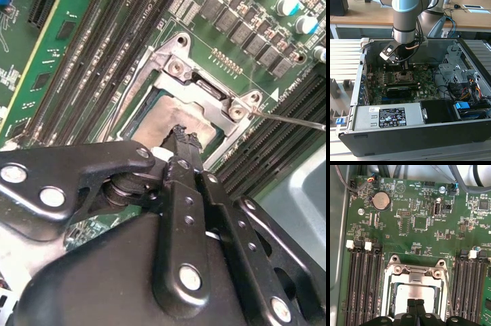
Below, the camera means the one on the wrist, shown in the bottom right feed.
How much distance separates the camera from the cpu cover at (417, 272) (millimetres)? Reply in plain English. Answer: Along the camera's viewing axis, the cpu cover at (417, 272) is 176 millimetres out.
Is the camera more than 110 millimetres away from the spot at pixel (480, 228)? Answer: Yes.
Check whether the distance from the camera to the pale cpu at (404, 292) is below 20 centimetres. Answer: Yes.
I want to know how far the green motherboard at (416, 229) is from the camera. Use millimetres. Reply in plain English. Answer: The green motherboard at (416, 229) has a depth from the camera of 183 millimetres.
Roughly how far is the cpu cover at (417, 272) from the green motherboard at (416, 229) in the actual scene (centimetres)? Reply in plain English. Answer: The segment joining the cpu cover at (417, 272) and the green motherboard at (416, 229) has a length of 5.1 centimetres.
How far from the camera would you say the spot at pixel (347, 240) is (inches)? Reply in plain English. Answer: The spot at pixel (347, 240) sits 6.4 inches from the camera.
